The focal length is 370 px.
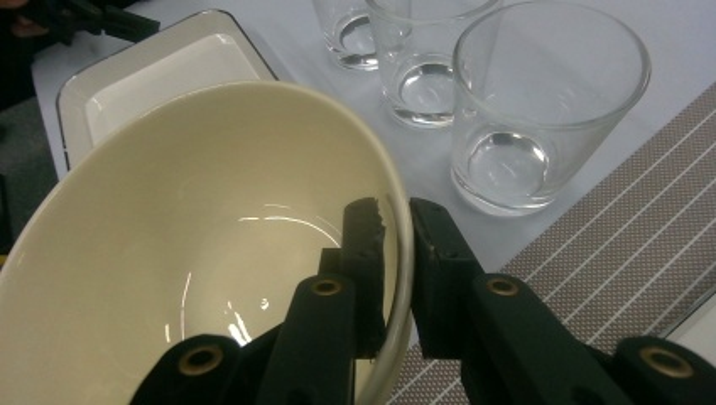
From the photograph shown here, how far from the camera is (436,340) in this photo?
7.2 cm

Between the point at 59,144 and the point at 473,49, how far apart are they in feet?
1.025

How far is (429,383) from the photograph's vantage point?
174 millimetres

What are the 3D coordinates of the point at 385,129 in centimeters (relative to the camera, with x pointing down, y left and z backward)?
(-5.0, -1.9, -24.9)

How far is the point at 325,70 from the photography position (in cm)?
28.4

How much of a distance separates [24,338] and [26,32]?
0.355 metres

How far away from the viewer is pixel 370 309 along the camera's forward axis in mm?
72

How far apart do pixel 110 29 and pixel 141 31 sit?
0.024 metres

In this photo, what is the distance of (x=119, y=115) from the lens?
0.288m

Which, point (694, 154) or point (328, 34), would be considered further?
point (328, 34)

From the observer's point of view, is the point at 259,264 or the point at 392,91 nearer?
the point at 259,264

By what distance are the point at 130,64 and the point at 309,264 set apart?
26.3cm

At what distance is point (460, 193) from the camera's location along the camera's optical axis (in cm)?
21.4

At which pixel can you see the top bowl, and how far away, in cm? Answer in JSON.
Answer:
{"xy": [168, 253], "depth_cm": 15.2}

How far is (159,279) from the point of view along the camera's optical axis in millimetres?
149

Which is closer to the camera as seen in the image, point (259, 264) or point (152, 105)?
point (259, 264)

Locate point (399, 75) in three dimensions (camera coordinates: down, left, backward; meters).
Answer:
(-0.075, -0.024, -0.215)

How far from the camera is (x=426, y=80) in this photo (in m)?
0.220
